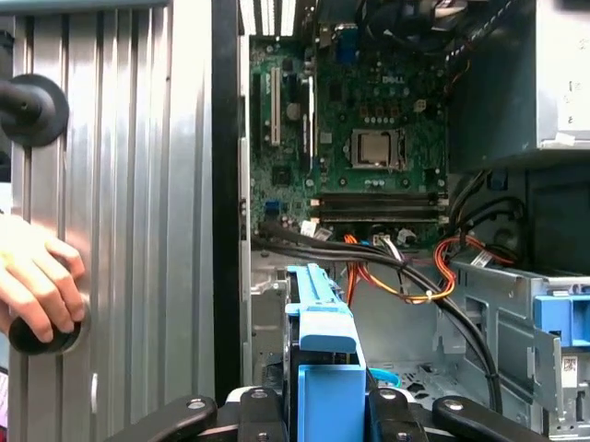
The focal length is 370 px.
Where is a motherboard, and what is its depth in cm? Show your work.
Pixel: (348, 131)
Edges: (348, 29), (348, 232)
Span in the image = 232 − 29 = 203 px
Actual span ≈ 22.1 cm
Depth = focal length × actual span ÷ span in the image = 370 × 22.1 ÷ 203 = 40.3 cm
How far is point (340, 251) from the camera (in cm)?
35.5
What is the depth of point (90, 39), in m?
0.424
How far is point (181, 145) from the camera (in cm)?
43.2
